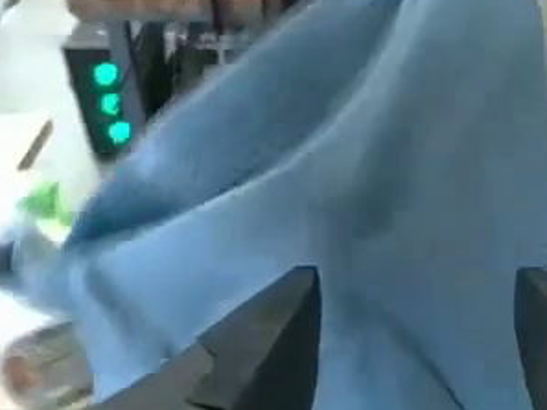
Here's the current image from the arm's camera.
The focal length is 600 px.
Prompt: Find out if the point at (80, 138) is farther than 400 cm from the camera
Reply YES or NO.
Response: NO

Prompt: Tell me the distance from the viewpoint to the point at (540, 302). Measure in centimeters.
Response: 8.6 cm

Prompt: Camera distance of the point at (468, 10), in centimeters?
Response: 14.2 cm

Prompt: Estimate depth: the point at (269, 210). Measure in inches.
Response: 5.6 in

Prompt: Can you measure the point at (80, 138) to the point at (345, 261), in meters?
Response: 2.445 m

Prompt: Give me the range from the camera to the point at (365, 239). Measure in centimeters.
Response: 14.0 cm

